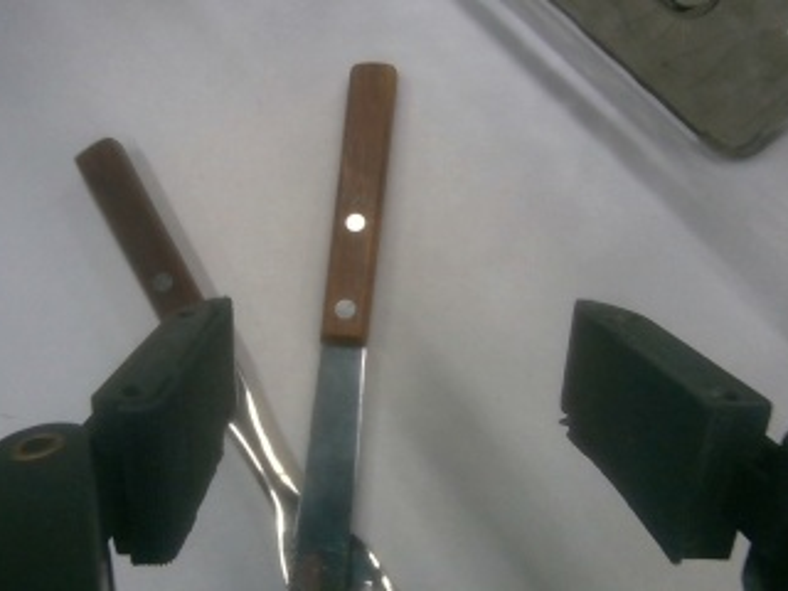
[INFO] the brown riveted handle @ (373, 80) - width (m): 0.013
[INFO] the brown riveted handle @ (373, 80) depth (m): 0.179
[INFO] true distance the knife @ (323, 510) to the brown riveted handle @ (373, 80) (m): 0.136
